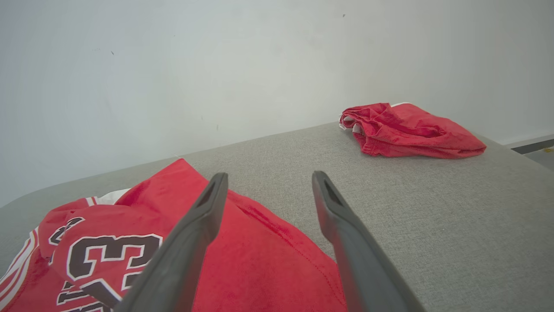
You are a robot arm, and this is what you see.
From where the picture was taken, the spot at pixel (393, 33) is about 0.511 meters away.
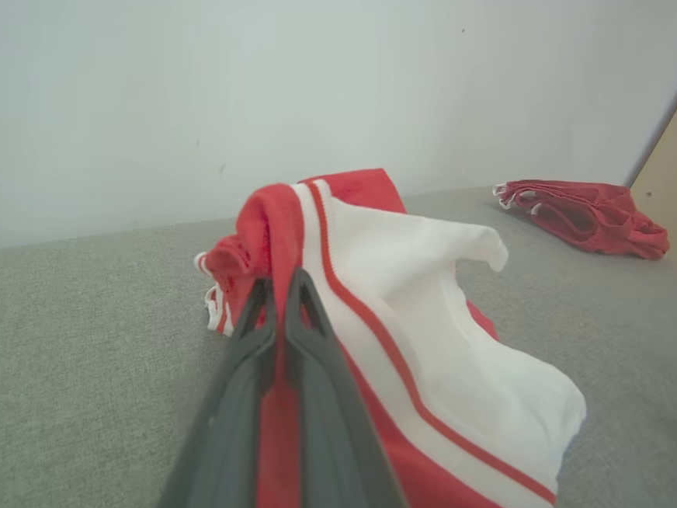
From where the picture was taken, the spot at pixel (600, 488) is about 0.204 meters away.
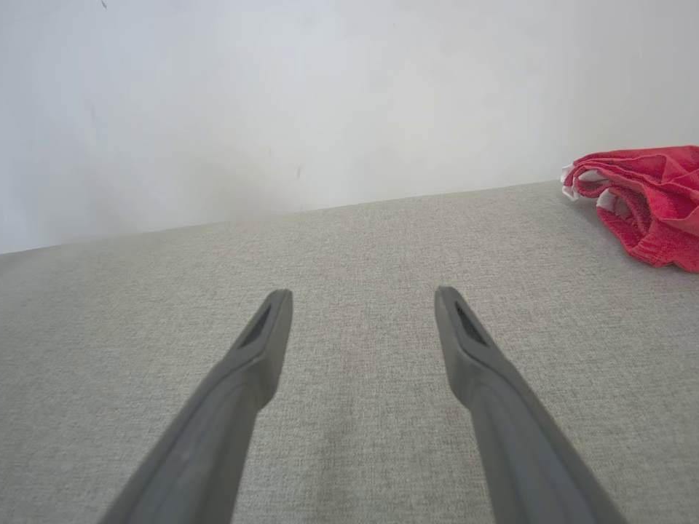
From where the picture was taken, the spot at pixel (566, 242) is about 0.252 meters away.
